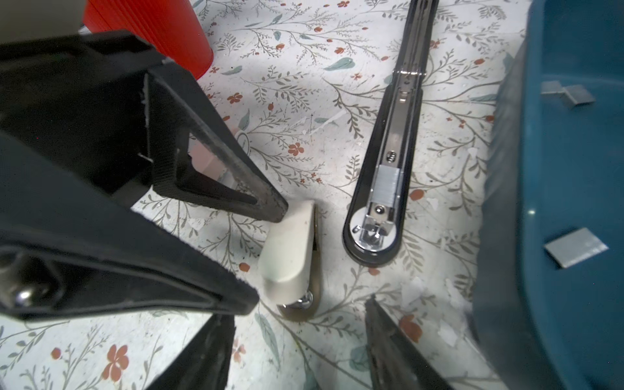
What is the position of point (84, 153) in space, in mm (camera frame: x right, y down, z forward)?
(-81, -13, 81)

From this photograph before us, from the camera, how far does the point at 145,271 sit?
2.46 inches

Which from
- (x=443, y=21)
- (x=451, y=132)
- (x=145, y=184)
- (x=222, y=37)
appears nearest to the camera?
(x=145, y=184)

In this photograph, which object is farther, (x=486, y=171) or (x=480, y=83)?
(x=480, y=83)

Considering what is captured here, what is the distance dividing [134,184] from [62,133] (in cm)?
4.6

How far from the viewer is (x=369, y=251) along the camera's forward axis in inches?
5.31

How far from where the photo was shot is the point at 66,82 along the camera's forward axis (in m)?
0.066

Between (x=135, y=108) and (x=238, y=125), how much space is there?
0.136 m

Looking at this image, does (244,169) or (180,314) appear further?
(180,314)

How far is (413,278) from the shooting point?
0.432 ft

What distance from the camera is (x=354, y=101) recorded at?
0.209 meters

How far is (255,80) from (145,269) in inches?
9.29

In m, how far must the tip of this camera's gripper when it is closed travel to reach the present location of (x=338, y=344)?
0.048

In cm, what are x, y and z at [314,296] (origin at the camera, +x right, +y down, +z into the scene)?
(0.8, 6.1, 13.4)

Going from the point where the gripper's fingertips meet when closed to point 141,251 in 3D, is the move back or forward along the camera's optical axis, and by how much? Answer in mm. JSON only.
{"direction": "back", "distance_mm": 36}

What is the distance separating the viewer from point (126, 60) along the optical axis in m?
0.084

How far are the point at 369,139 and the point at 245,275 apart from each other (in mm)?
140

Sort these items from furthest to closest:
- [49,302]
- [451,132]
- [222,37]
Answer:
[222,37] > [451,132] > [49,302]

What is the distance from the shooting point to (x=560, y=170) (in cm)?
14.1

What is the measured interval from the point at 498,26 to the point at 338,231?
26.2 centimetres

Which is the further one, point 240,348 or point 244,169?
point 240,348

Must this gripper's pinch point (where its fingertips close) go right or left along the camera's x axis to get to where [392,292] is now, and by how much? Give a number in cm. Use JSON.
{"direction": "right", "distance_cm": 5.5}

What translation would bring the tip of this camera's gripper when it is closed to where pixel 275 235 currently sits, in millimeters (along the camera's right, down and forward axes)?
(-12, -29, 17)

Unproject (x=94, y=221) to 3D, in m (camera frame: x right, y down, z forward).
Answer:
(-0.051, 0.007, 0.054)

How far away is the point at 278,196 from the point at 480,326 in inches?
4.31

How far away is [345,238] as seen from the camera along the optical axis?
0.143 m

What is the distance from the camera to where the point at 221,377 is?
0.081 m
